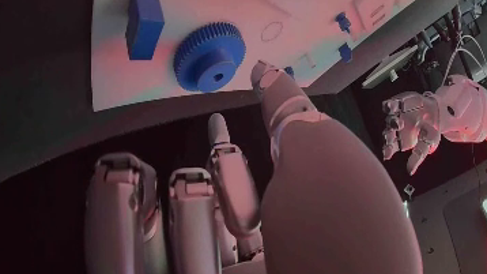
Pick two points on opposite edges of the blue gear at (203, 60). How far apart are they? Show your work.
Physical size: about 5.8 cm
Edges: (176, 75), (243, 41)
Size in the image = sqrt((243 - 176)^2 + (75 - 41)^2) = 75 px
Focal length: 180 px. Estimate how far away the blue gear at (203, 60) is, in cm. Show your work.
Depth = focal length * physical size / size in the image = 180 * 5.8 / 75 = 13.9 cm
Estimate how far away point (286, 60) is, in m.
0.240
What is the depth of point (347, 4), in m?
0.178
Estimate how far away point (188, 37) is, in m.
0.116
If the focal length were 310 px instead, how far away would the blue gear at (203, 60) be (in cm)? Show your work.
Depth = focal length * physical size / size in the image = 310 * 5.8 / 75 = 24.0 cm
